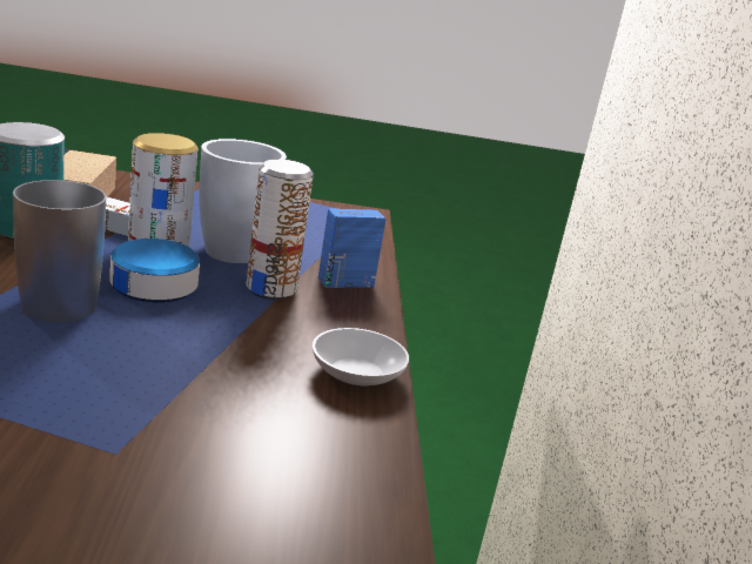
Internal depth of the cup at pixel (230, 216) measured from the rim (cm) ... 11.4
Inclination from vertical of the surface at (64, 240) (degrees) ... 1
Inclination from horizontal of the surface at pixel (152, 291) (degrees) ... 90
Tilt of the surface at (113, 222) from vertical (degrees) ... 0
